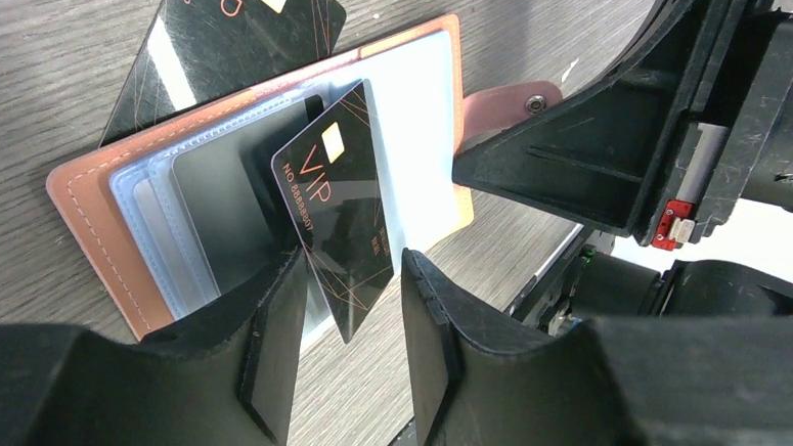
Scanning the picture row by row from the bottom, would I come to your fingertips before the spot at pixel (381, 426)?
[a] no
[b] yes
a

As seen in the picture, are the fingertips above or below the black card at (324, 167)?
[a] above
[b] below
b

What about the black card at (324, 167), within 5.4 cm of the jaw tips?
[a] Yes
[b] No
a

